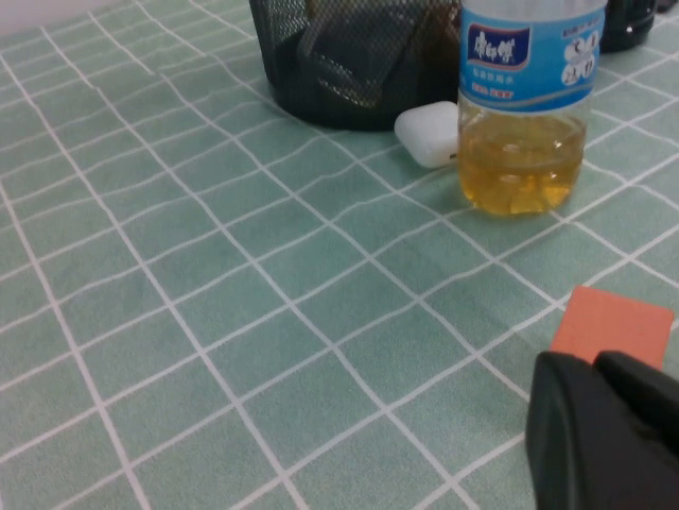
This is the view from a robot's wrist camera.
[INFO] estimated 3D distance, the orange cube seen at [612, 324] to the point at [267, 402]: 0.135 m
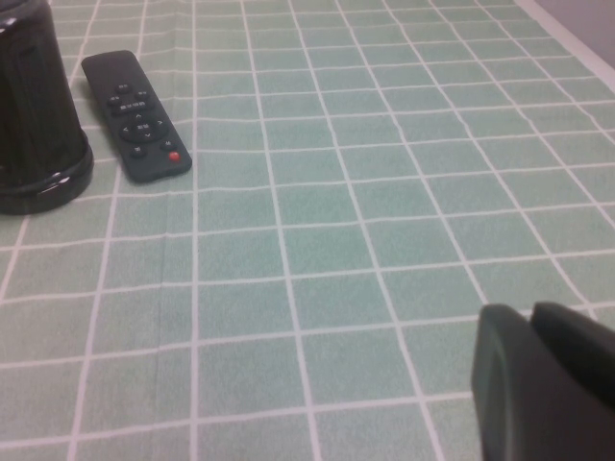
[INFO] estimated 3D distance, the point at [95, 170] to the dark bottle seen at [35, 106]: 0.074 m
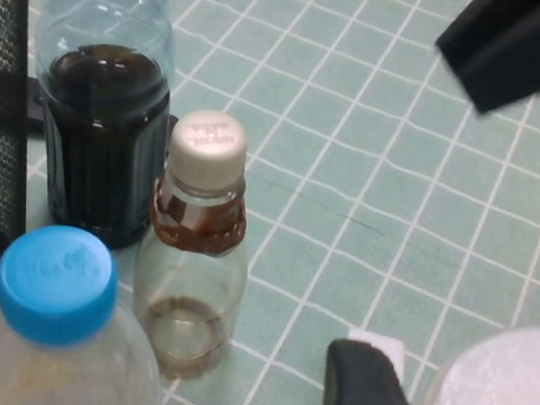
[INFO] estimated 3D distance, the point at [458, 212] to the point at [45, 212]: 0.267 m
